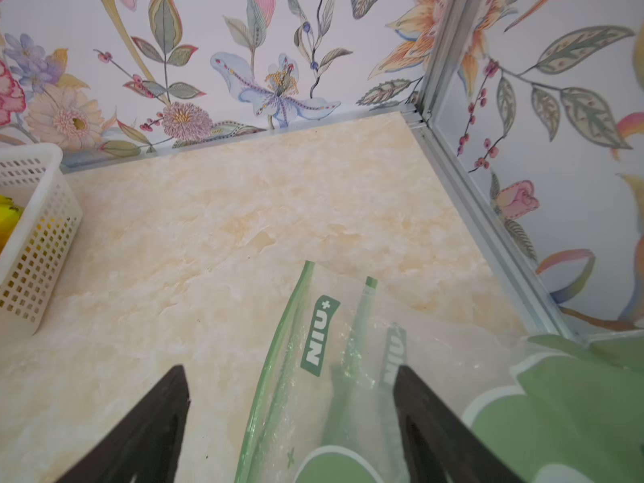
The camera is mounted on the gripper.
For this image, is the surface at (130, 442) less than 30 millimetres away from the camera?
no

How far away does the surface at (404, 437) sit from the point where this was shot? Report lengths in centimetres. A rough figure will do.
I'd say 9 centimetres.

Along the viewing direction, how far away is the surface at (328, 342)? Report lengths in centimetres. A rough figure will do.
Its depth is about 32 centimetres.

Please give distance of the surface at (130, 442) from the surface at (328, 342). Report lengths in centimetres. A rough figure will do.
approx 27 centimetres

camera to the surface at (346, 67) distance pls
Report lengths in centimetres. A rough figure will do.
47 centimetres from the camera.

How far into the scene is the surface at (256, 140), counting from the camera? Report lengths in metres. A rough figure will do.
I'd say 0.49 metres.

